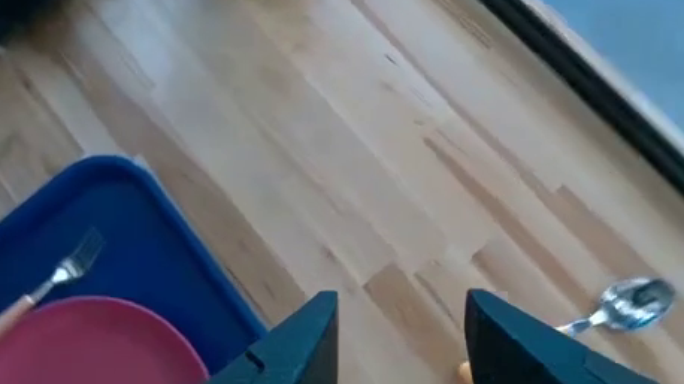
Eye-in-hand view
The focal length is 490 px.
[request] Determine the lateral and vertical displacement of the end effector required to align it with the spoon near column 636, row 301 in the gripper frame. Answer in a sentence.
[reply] The gripper should go 22.6 centimeters to the right and 14.9 centimeters down.
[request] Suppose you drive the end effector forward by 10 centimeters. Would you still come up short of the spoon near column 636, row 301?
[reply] yes
